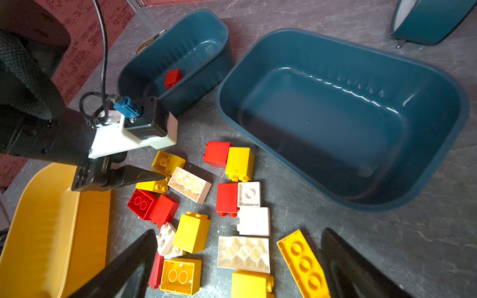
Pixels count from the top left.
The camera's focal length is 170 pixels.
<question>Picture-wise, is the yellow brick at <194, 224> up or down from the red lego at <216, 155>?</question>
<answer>Down.</answer>
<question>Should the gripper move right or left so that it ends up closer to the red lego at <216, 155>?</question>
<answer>Left.</answer>
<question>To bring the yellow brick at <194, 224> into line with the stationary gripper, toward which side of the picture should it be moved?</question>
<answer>Right.</answer>
